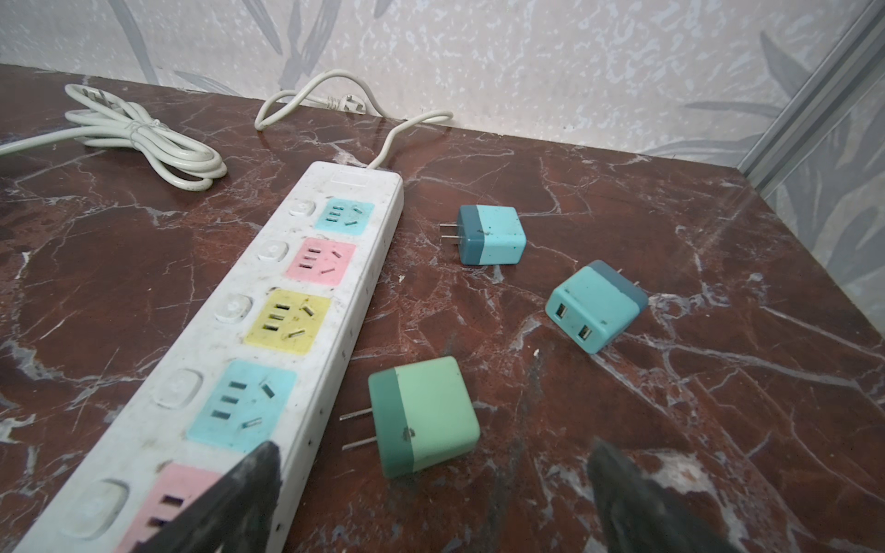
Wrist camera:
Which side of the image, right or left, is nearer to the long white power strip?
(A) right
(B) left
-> (B)
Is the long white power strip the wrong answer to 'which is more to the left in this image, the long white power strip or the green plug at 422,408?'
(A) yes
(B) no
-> (B)
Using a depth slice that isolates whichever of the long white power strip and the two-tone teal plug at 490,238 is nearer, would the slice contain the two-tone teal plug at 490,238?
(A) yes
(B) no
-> (B)
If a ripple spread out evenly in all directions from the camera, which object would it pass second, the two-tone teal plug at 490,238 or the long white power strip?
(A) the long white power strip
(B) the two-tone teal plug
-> (B)
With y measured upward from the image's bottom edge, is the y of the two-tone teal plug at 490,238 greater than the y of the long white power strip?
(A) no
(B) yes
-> (B)
